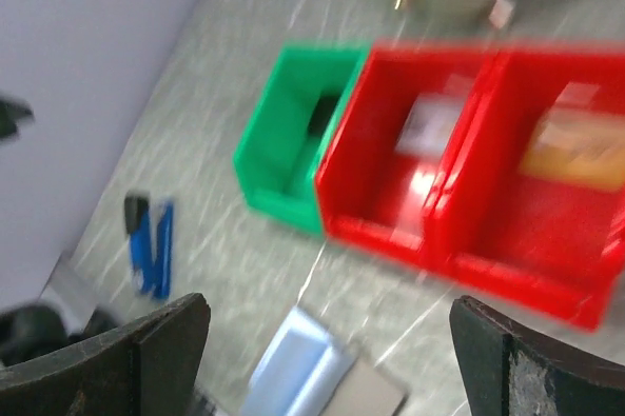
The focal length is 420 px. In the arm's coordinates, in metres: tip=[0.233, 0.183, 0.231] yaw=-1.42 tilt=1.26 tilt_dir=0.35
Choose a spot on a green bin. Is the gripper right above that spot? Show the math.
Green bin: pixel (300, 107)
Where the gripper would land: (492, 346)
Error right in the picture ~ -0.178 m
Error up in the picture ~ 0.276 m
Picture right, in the arm's axes = (cos(yaw), sin(yaw)) = (cos(-1.42), sin(-1.42)) = (0.150, -0.989)
Picture up, in the arm's axes = (-sin(yaw), cos(yaw)) = (0.989, 0.150)
Move = error right * picture right + error up * picture up = -0.178 * (0.150, -0.989) + 0.276 * (0.989, 0.150) = (0.246, 0.217) m
New position = tip + move = (0.233, 0.183) + (0.246, 0.217) = (0.479, 0.400) m
Length of the move = sqrt(0.246**2 + 0.217**2) = 0.328 m
Lined up (within 0.02 m)? 0.328 >= 0.02, so no
